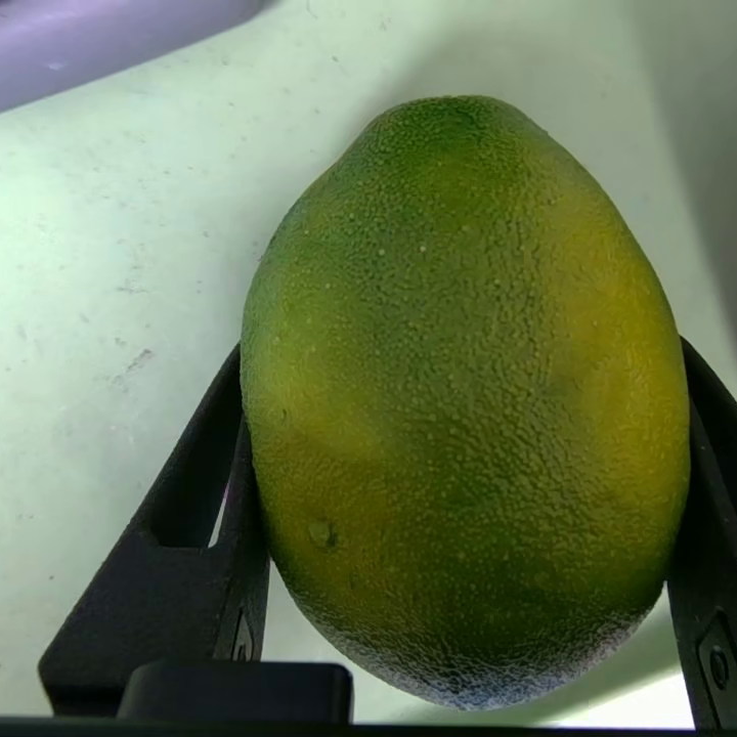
[request] Looking at the green fruit, how wide is it?
1) 0.019 meters 2) 0.034 meters 3) 0.061 meters
[reply] 3) 0.061 meters
[request] Looking at this photo, what's the depth of the green fruit?
1) 0.122 meters 2) 0.082 meters
[reply] 2) 0.082 meters
